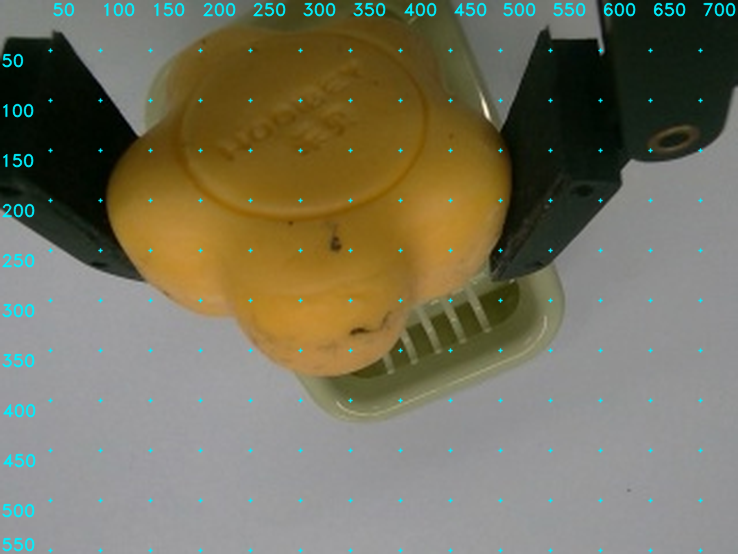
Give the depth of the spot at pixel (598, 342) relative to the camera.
7.3 inches
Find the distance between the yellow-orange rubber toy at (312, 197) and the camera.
2.6 inches
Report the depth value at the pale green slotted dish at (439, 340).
6.5 inches
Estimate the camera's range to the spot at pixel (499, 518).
8.6 inches
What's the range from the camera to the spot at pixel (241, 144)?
2.7 inches
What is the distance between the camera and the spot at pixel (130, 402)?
7.8 inches
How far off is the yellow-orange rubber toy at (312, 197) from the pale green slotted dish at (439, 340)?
4.3 inches
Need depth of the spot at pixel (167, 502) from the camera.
8.5 inches
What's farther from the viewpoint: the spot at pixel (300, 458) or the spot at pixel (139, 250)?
the spot at pixel (300, 458)
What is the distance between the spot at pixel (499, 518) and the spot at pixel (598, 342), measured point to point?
3.7 inches
